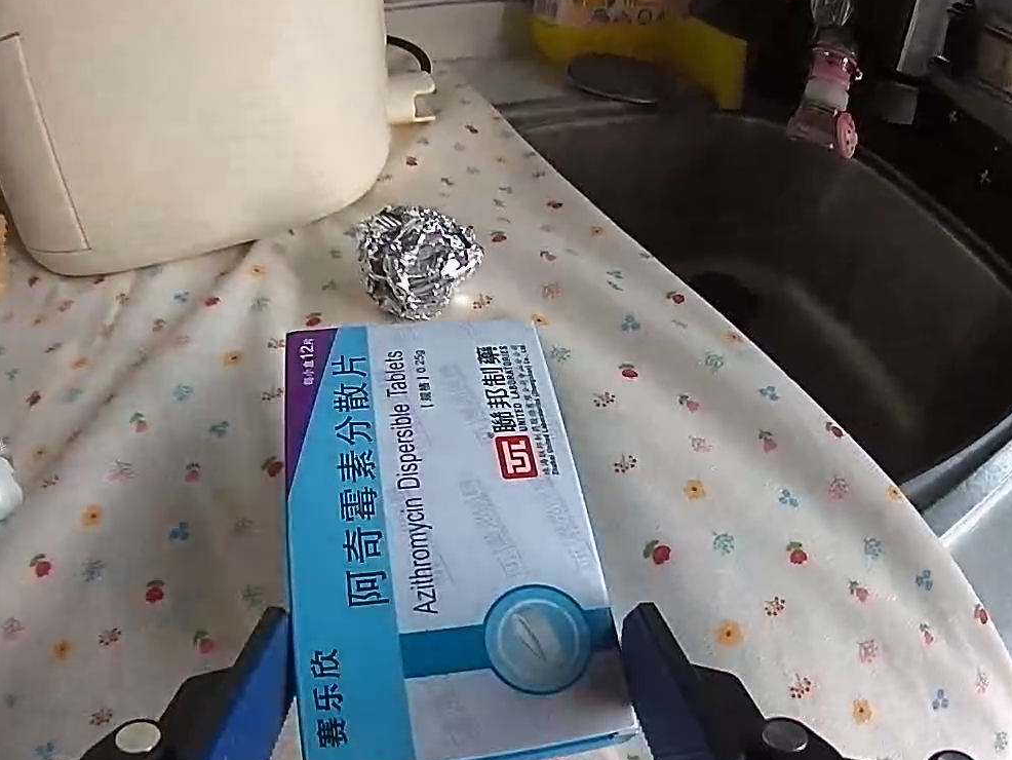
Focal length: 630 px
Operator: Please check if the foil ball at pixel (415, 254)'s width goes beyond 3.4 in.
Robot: No.
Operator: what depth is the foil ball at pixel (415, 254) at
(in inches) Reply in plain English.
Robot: Along the camera's viewing axis, the foil ball at pixel (415, 254) is 8.3 in out.
